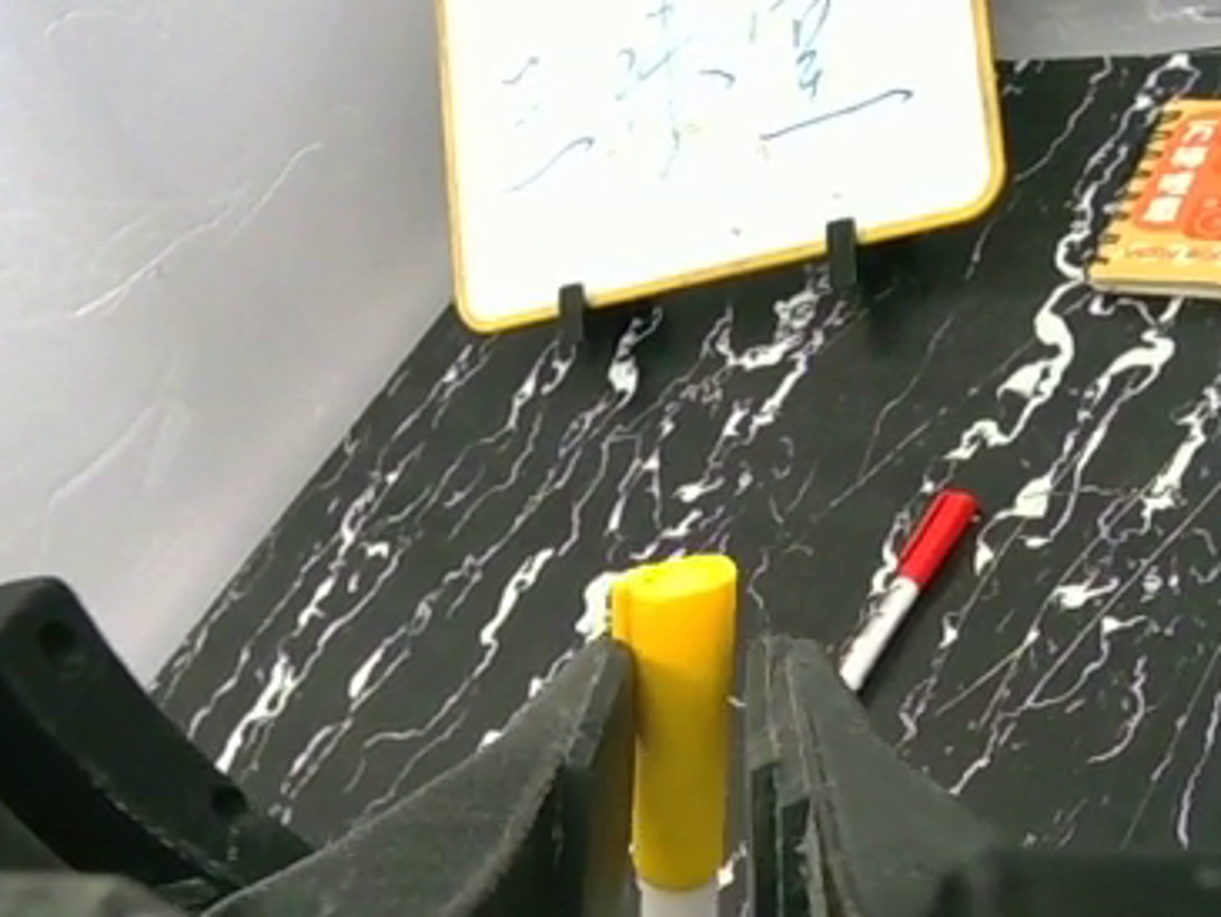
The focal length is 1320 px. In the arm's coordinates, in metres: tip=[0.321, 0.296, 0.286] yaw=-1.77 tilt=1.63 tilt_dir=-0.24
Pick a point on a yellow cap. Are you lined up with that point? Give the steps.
Yellow cap: pixel (677, 604)
Spot straight below the gripper: (693, 662)
Error right in the picture ≈ 0.004 m
Error up in the picture ≈ -0.001 m
Picture right, in the arm's axes = (cos(yaw), sin(yaw)) = (cos(-1.77), sin(-1.77)) = (-0.198, -0.980)
Picture up, in the arm's axes = (-sin(yaw), cos(yaw)) = (0.980, -0.198)
Move = error right * picture right + error up * picture up = 0.004 * (-0.198, -0.980) + (-0.001) * (0.980, -0.198) = (-0.002, -0.004) m
Target = tip + move = (0.321, 0.296) + (-0.002, -0.004) = (0.319, 0.292) m
Distance to move = sqrt((-0.002)^2 + (-0.004)^2) = 0.004 m
Lined up (within 0.02 m)? 0.004 < 0.02, so yes
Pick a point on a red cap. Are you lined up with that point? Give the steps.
Red cap: pixel (951, 517)
Spot straight below the gripper: (693, 662)
Error right in the picture ≈ -0.033 m, after correcting for the viewing angle (in raw pixels, the point is right of the landing spot)
Error up in the picture ≈ 0.245 m
Picture right, in the arm's axes = (cos(yaw), sin(yaw)) = (cos(-1.77), sin(-1.77)) = (-0.198, -0.980)
Picture up, in the arm's axes = (-sin(yaw), cos(yaw)) = (0.980, -0.198)
Move = error right * picture right + error up * picture up = -0.033 * (-0.198, -0.980) + 0.245 * (0.980, -0.198) = (0.247, -0.016) m
Target = tip + move = (0.321, 0.296) + (0.247, -0.016) = (0.568, 0.280) m
Distance to move = sqrt(0.247^2 + (-0.016)^2) = 0.248 m
Lined up (within 0.02 m)? 0.248 >= 0.02, so no
